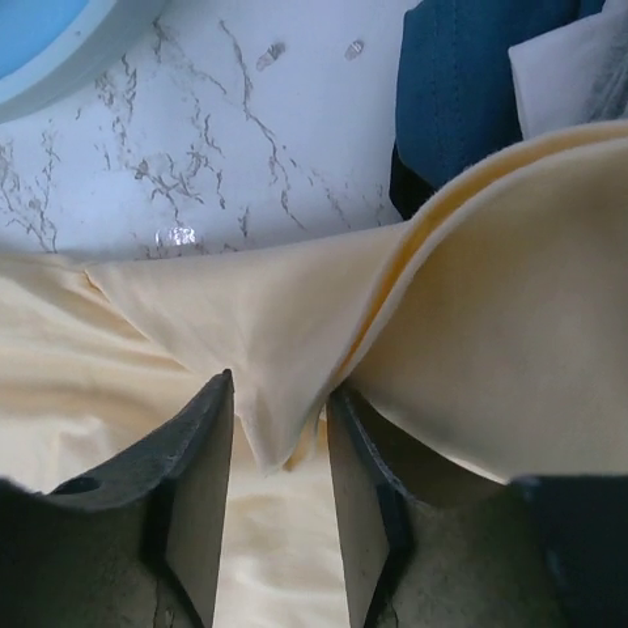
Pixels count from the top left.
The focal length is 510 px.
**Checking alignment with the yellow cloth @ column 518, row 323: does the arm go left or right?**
right

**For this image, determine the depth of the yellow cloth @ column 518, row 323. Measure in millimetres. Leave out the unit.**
125

